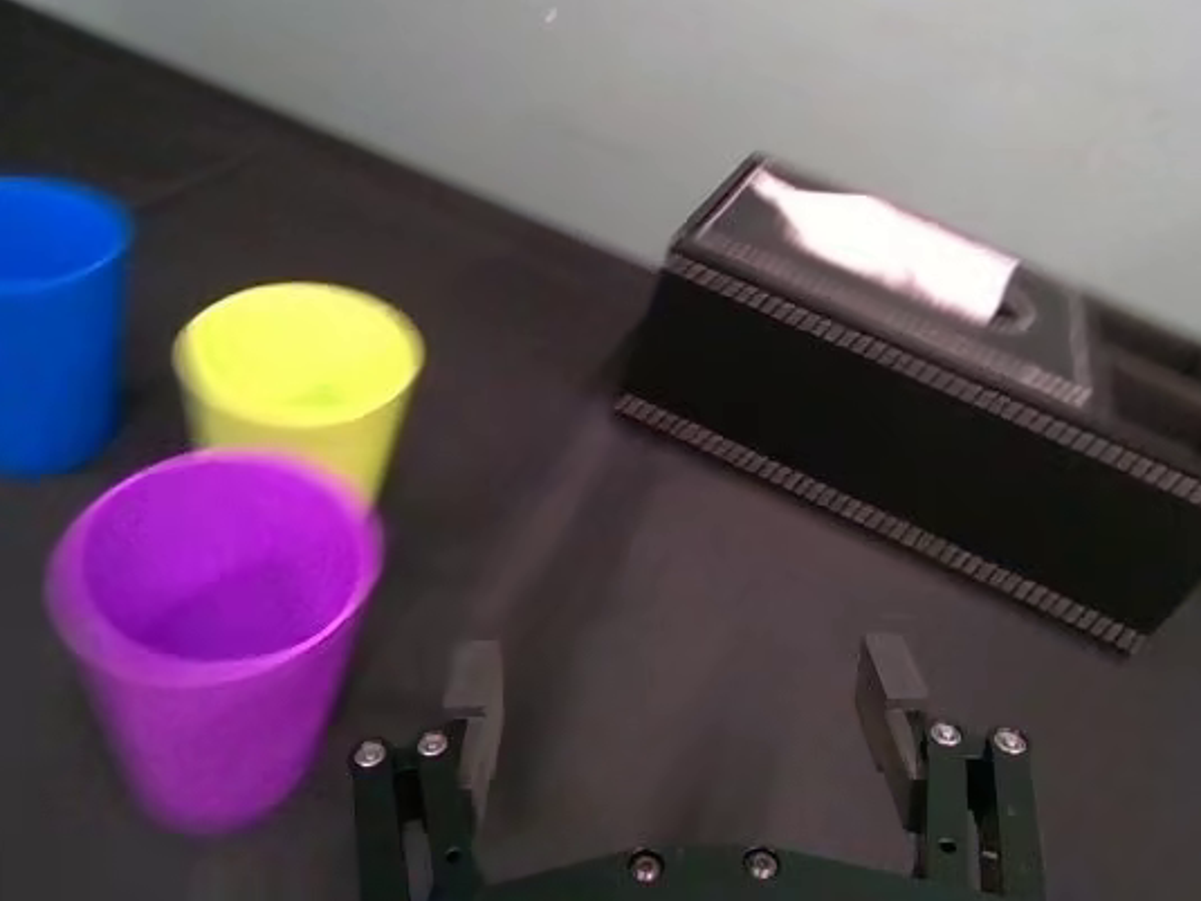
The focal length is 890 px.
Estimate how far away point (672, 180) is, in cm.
77.2
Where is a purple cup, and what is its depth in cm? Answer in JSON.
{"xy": [212, 625], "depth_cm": 24.0}
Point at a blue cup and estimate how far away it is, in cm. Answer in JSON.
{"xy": [16, 322], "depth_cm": 25.3}
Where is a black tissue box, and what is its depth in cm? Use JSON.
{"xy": [952, 410], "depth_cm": 33.7}
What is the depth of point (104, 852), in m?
0.21
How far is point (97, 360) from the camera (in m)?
0.28
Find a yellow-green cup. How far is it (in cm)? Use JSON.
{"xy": [301, 378], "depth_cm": 28.8}
